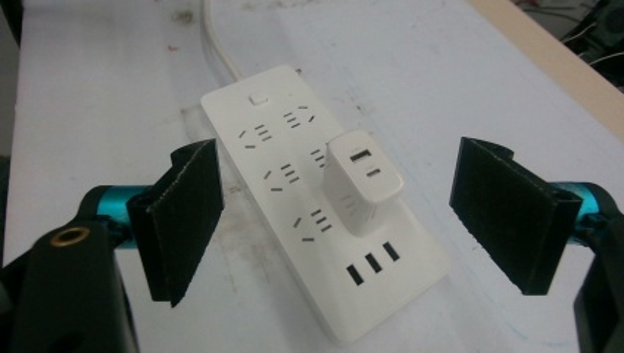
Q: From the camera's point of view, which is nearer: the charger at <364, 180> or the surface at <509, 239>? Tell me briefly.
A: The surface at <509, 239>, it seems.
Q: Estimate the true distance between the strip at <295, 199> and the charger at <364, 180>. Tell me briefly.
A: Approximately 6.2 cm.
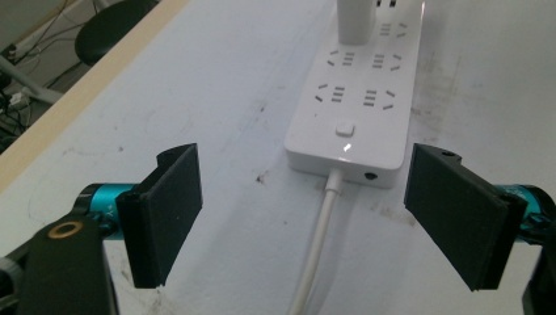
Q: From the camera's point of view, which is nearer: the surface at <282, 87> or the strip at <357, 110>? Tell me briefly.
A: The strip at <357, 110>, it seems.
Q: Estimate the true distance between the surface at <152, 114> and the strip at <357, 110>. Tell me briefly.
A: Approximately 21.5 cm.
